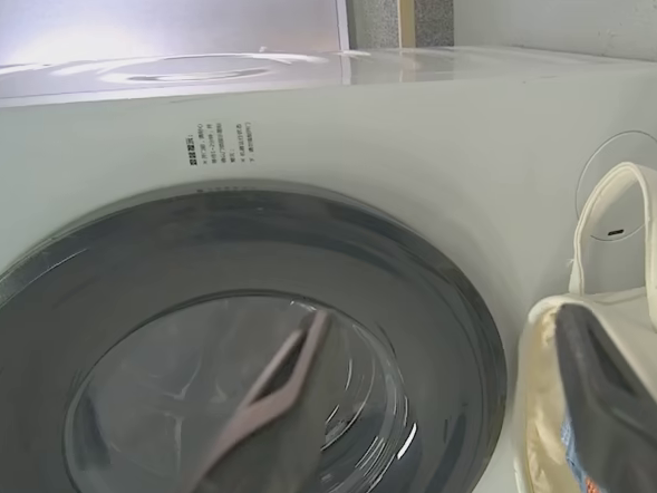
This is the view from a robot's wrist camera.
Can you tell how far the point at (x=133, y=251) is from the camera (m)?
around 0.410 m
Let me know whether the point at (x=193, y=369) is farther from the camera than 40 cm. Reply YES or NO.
YES
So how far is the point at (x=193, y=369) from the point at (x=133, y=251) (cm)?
around 14.2 cm
